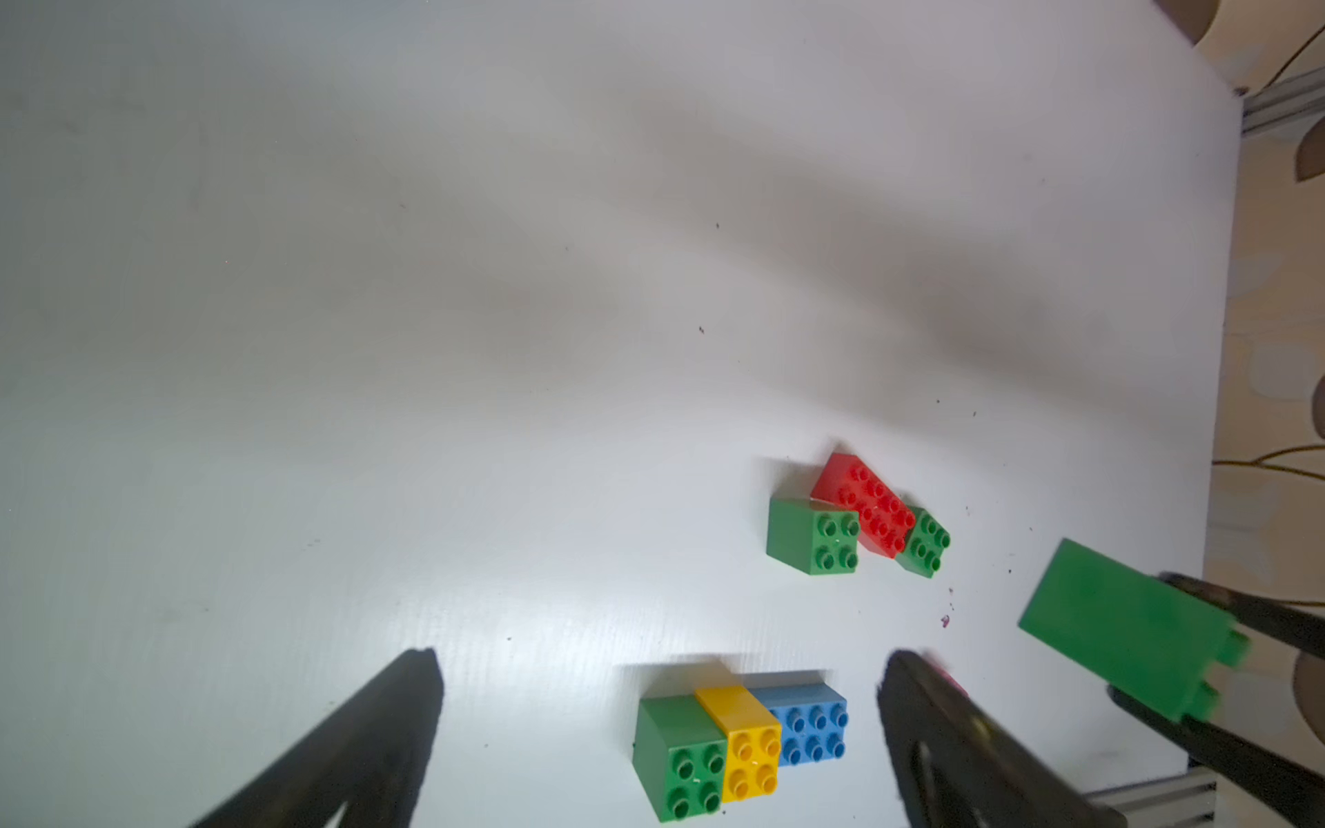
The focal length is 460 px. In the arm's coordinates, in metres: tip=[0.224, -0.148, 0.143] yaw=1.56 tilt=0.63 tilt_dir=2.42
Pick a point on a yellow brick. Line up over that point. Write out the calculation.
Yellow brick: pixel (738, 714)
Spot straight below the gripper: (537, 526)
Error right in the image ≈ 0.093 m
Error up in the image ≈ -0.093 m
Image right, in the arm's axes = (cos(yaw), sin(yaw)) = (cos(1.56), sin(1.56)) = (0.011, 1.000)
Image up, in the arm's axes = (-sin(yaw), cos(yaw)) = (-1.000, 0.011)
Move = error right × image right + error up × image up = 0.093 × (0.011, 1.000) + (-0.093) × (-1.000, 0.011) = (0.094, 0.092) m
Goal = tip + move = (0.224, -0.148) + (0.094, 0.092) = (0.318, -0.056) m
Distance to move = √(0.094² + 0.092²) = 0.132 m
Lined up before the move (within 0.02 m)? 0.132 ≥ 0.02, so no
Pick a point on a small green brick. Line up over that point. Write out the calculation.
Small green brick: pixel (811, 530)
Spot straight below the gripper: (537, 526)
Error right in the image ≈ 0.133 m
Error up in the image ≈ -0.008 m
Image right, in the arm's axes = (cos(yaw), sin(yaw)) = (cos(1.56), sin(1.56)) = (0.011, 1.000)
Image up, in the arm's axes = (-sin(yaw), cos(yaw)) = (-1.000, 0.011)
Move = error right × image right + error up × image up = 0.133 × (0.011, 1.000) + (-0.008) × (-1.000, 0.011) = (0.009, 0.133) m
Goal = tip + move = (0.224, -0.148) + (0.009, 0.133) = (0.233, -0.015) m
Distance to move = √(0.009² + 0.133²) = 0.133 m
Lined up before the move (within 0.02 m)? 0.133 ≥ 0.02, so no
